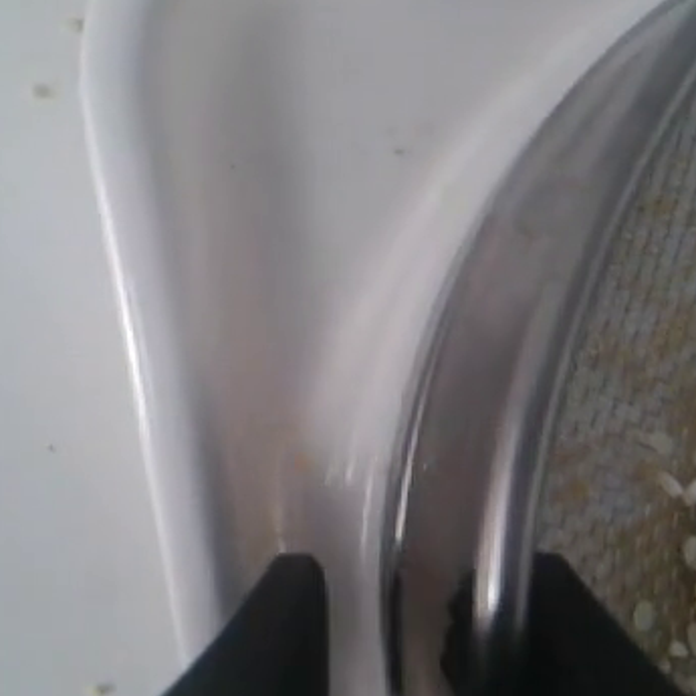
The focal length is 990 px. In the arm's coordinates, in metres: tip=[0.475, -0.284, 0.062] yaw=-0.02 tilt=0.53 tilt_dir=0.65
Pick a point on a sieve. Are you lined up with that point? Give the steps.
Sieve: at (686, 200)
Going straight down, the gripper lands at: (419, 627)
Gap right in the image ~ 0.047 m
Gap up in the image ~ 0.055 m
Image right, in the arm's axes = (cos(yaw), sin(yaw)) = (cos(-0.02), sin(-0.02)) = (1.000, -0.020)
Image up, in the arm's axes = (-sin(yaw), cos(yaw)) = (0.020, 1.000)
Move = gap right * image right + gap up * image up = 0.047 * (1.000, -0.020) + 0.055 * (0.020, 1.000) = (0.048, 0.054) m
Target = tip + move = (0.475, -0.284) + (0.048, 0.054) = (0.523, -0.230) m
Distance to move = sqrt(0.048**2 + 0.054**2) = 0.072 m
Lined up (within 0.02 m)? 0.072 >= 0.02, so no
